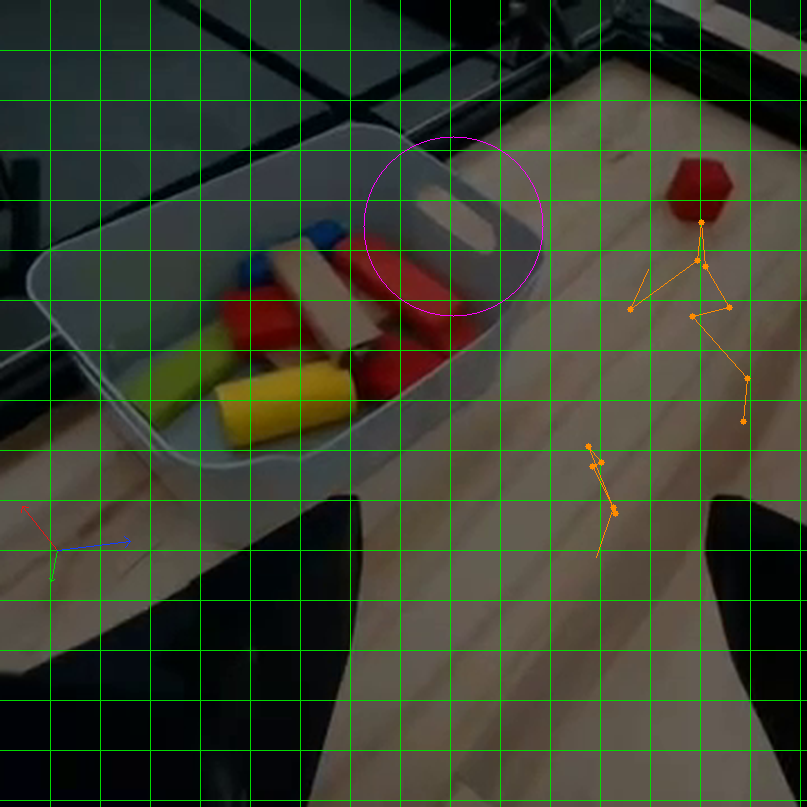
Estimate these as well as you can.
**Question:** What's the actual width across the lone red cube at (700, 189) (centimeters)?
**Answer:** 4.1 centimetres, roughly.

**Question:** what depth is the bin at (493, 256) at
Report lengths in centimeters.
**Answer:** Approximately 36.5 centimetres.

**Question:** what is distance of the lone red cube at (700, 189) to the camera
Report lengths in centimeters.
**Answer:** I'd estimate 48.3 centimetres.

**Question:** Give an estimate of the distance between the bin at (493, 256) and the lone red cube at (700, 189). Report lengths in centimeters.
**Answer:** 19.7 centimetres or so.

